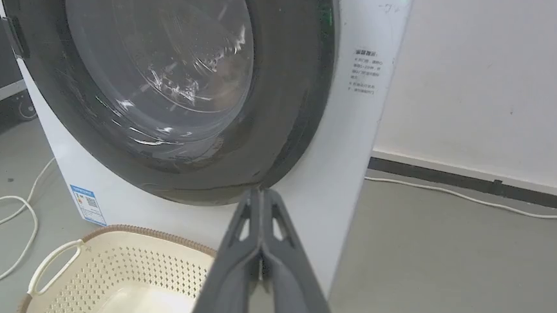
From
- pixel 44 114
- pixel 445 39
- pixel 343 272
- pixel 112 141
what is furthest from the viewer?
pixel 445 39

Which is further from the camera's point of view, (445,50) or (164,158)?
(445,50)

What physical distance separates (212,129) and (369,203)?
0.581 metres

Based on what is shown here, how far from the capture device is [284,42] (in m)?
0.340

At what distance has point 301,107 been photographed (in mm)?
357

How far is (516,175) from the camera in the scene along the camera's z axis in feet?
2.995

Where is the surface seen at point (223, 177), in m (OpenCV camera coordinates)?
(-0.080, 0.030, 0.455)

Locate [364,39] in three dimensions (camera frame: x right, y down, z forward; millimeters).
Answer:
(89, -122, 348)

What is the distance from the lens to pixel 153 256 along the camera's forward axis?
0.582m

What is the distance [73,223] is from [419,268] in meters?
0.861

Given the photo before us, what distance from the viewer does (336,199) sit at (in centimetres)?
46.4

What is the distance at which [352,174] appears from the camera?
43.5cm

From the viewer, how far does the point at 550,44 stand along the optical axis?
75.0 centimetres

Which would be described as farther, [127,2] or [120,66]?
[120,66]

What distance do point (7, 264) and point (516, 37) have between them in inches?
50.33

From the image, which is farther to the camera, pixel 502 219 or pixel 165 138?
pixel 502 219

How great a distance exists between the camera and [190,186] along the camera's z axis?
0.483m

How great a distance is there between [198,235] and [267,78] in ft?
1.240

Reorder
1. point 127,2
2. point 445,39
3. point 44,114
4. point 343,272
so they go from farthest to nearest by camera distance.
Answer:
point 445,39 → point 343,272 → point 44,114 → point 127,2

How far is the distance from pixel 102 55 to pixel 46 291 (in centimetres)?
39.7

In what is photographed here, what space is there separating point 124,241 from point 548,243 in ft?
3.316

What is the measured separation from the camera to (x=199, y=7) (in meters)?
0.421

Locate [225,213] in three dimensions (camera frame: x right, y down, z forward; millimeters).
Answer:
(-96, 102, 556)
